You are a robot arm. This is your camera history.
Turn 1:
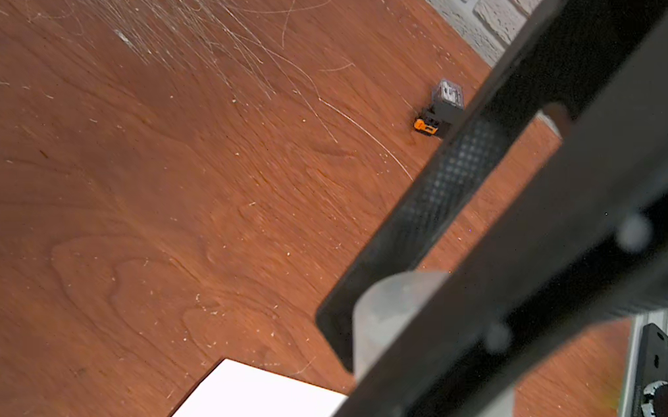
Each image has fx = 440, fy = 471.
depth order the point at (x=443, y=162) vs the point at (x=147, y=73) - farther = The point at (x=147, y=73).
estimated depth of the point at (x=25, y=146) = 31 centimeters.
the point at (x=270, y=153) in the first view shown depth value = 37 centimeters.
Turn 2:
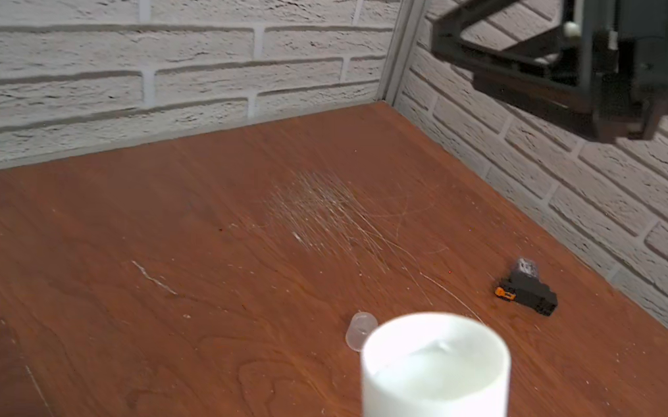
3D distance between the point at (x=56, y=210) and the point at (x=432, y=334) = 49 centimeters.
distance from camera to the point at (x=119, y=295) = 43 centimeters.
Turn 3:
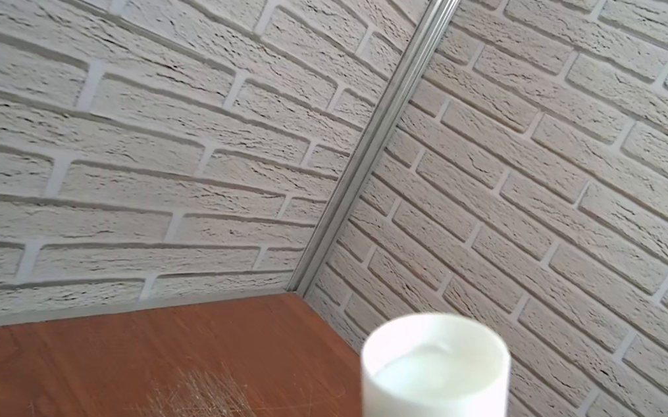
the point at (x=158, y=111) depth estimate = 55 centimeters.
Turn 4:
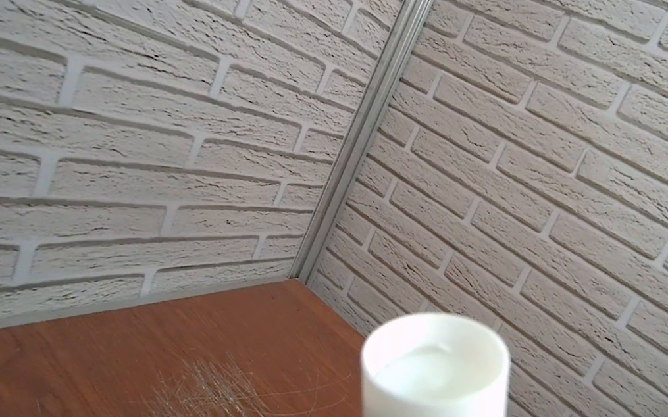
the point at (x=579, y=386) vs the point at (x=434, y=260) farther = The point at (x=434, y=260).
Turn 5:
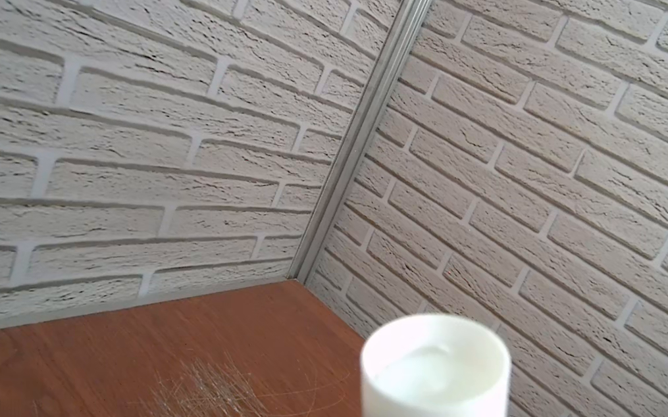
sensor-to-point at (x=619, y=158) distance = 54 centimeters.
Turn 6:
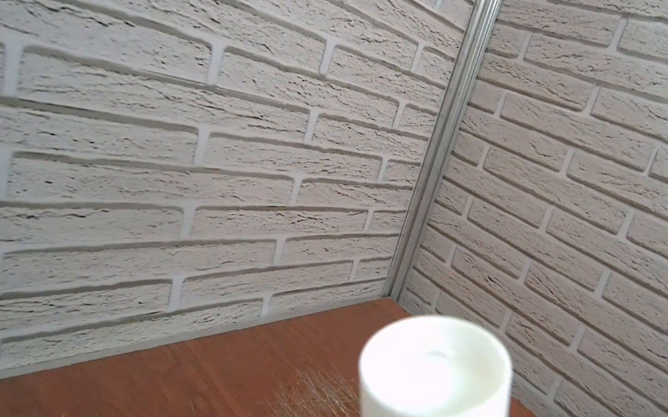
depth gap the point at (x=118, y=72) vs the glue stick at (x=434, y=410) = 45 centimeters.
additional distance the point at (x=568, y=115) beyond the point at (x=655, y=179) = 10 centimeters.
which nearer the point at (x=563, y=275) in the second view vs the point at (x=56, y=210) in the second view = The point at (x=56, y=210) in the second view.
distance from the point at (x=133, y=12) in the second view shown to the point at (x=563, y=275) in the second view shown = 60 centimeters.
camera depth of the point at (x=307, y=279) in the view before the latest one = 88 centimeters.
